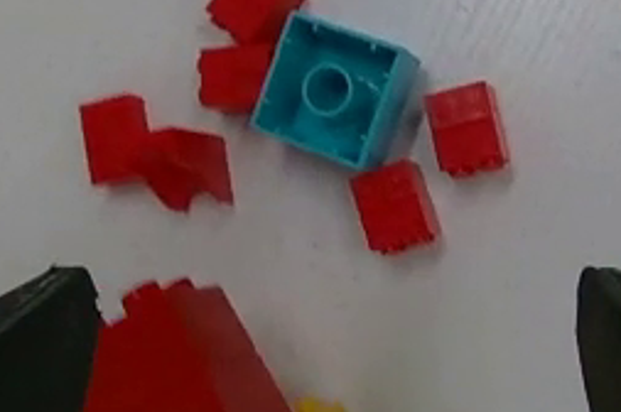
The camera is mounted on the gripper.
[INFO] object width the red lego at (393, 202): 0.7 in.
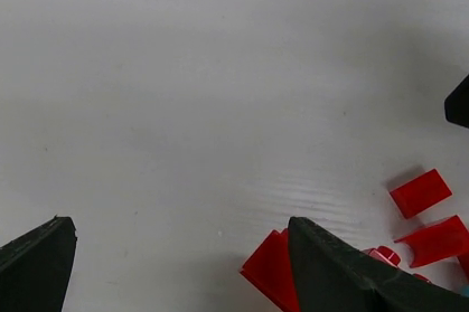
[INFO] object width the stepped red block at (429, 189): 0.6 in.
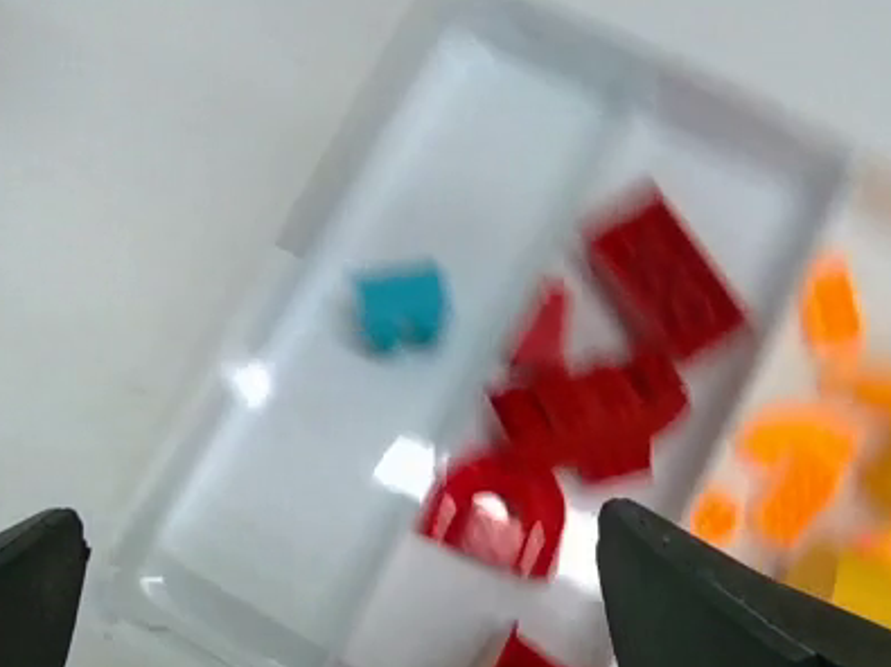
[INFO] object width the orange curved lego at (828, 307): 0.9 in.
